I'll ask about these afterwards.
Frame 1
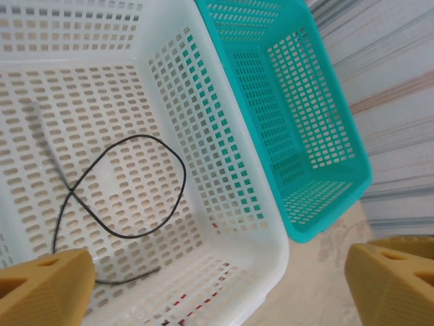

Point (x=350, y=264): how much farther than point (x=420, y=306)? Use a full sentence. Along the optical axis, point (x=350, y=264) is offset behind point (x=420, y=306) by 3.0 cm.
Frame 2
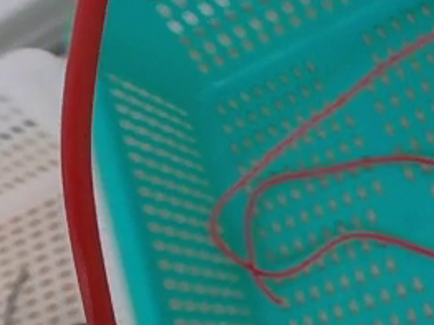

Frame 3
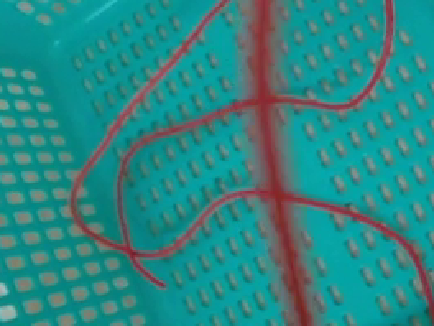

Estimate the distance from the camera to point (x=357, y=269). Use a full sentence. The z-distance from the camera to point (x=357, y=269) is 30.4 cm.
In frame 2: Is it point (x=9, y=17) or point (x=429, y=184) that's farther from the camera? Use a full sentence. Given point (x=9, y=17) and point (x=429, y=184), the farther one from the lens is point (x=9, y=17).
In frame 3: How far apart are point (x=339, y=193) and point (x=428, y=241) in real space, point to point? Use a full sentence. The direct distance between point (x=339, y=193) and point (x=428, y=241) works out to 4.8 cm.
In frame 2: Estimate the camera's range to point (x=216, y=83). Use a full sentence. The depth at point (x=216, y=83) is 44.6 cm.
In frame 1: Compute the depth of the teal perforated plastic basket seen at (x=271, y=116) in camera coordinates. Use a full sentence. The teal perforated plastic basket seen at (x=271, y=116) sits 49.8 cm from the camera.
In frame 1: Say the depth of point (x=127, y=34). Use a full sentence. The depth at point (x=127, y=34) is 31.4 cm.
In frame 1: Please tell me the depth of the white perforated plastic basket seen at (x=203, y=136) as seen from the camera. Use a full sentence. From the lens, the white perforated plastic basket seen at (x=203, y=136) is about 32.4 cm away.
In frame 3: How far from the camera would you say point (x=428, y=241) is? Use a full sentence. From the lens, point (x=428, y=241) is about 29.1 cm away.
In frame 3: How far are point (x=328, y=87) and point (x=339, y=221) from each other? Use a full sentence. The distance separating point (x=328, y=87) and point (x=339, y=221) is roughly 6.6 cm.
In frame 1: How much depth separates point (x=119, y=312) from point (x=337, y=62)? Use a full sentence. The distance from the camera to point (x=337, y=62) minus the distance to point (x=119, y=312) comes out to 37.6 cm.
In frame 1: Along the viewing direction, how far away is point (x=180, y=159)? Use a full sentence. From the look of it, point (x=180, y=159) is 34.8 cm from the camera.
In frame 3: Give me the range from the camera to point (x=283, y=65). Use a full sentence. The camera sees point (x=283, y=65) at a depth of 32.8 cm.
